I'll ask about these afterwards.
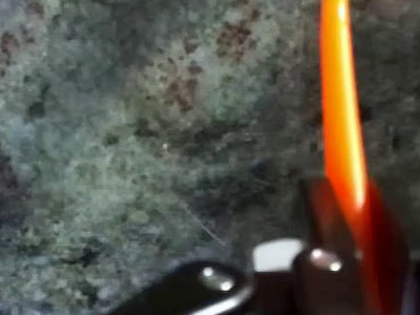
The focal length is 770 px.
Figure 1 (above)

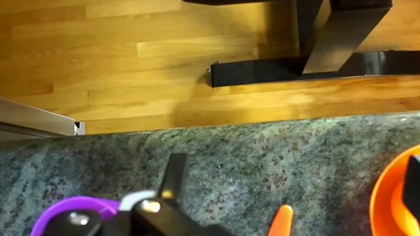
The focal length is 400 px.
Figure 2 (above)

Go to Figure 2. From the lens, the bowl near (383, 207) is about 0.318 metres away.
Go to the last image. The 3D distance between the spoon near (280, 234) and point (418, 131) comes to 0.158 metres.
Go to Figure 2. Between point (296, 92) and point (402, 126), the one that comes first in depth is point (402, 126).
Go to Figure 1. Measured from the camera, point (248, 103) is 0.259 metres away.
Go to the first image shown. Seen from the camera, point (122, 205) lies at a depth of 0.267 metres.
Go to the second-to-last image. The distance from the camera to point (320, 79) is 0.257 metres.
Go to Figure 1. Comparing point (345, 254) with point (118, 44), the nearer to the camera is point (345, 254).
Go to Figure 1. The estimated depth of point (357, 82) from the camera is 0.257 metres.
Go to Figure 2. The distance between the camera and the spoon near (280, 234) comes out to 0.357 metres.
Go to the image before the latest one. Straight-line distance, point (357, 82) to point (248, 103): 0.037 metres.
